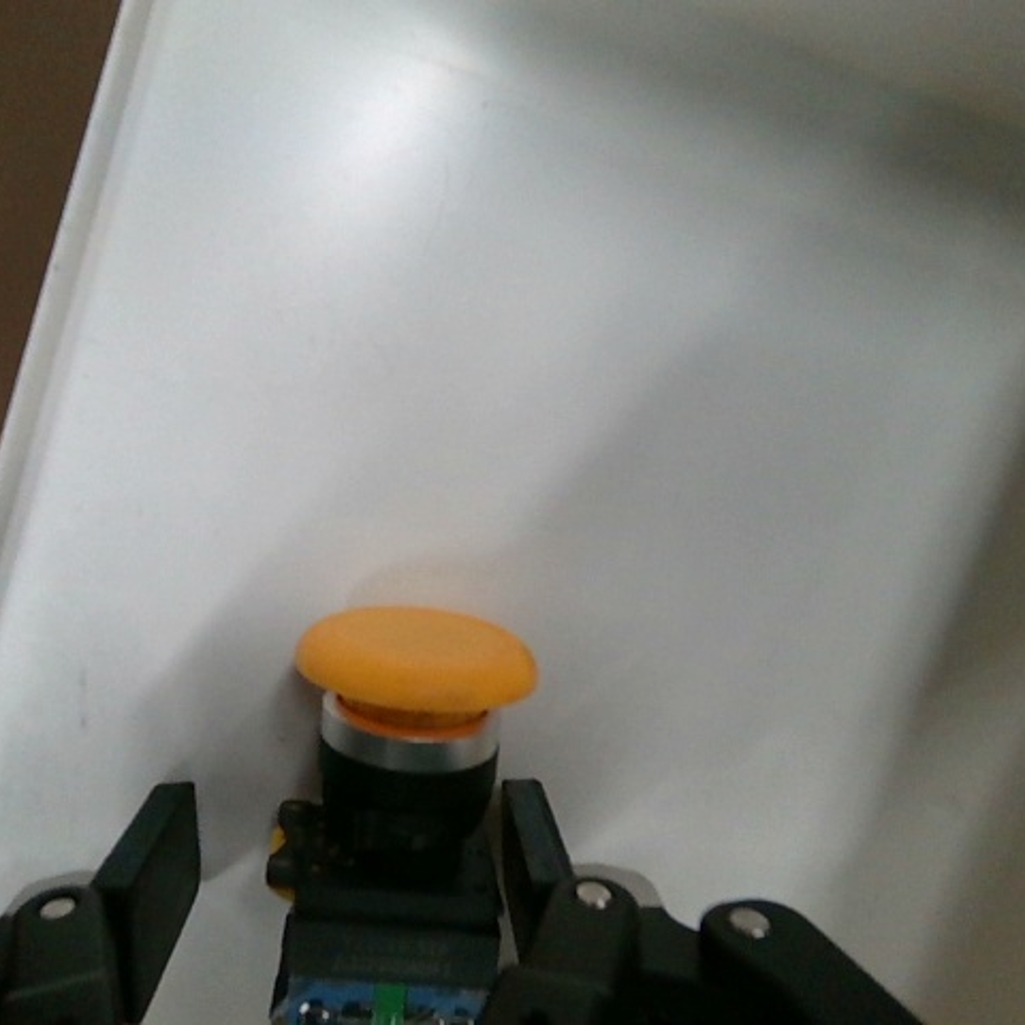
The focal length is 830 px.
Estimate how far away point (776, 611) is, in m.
0.153
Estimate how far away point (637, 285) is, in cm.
14.5
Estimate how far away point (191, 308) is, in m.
0.141
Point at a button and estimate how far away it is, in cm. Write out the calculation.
Location: (415, 658)
Edge pixels: (299, 643), (537, 679)
Span in pixels = sqrt((537 - 299)^2 + (679 - 643)^2) = 241 px
Physical span ≈ 3.7 cm
Depth = focal length * physical span / span in pixels = 830 * 3.7 / 241 = 12.7 cm
